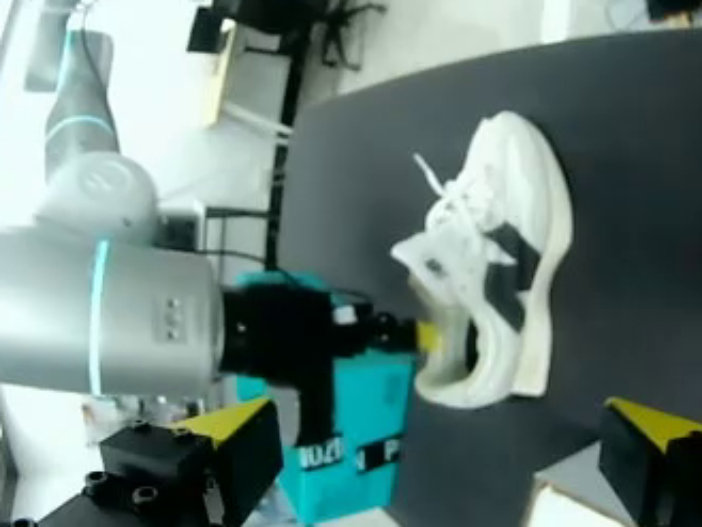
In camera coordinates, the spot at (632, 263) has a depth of thirty-two centimetres.
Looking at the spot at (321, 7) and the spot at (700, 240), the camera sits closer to the spot at (700, 240).
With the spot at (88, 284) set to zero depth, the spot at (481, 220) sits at fifteen centimetres.
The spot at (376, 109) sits seventy-two centimetres from the camera.
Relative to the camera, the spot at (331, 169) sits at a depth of eighty-seven centimetres.
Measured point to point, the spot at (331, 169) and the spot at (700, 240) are seventy centimetres apart.
